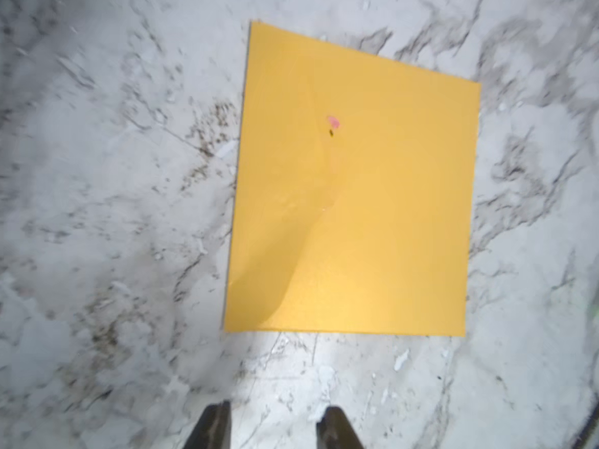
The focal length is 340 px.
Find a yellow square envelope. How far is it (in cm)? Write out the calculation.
Location: (354, 209)
Edges: (343, 333), (367, 54)
Size in the image = sqrt((367 - 343)**2 + (333 - 54)**2) = 280 px
Real size ~ 10.8 cm
Distance = focal length * real size / size in the image = 340 * 10.8 / 280 = 13.1 cm
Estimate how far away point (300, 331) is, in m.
0.133
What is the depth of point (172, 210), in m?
0.122
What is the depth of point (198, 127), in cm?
12.4
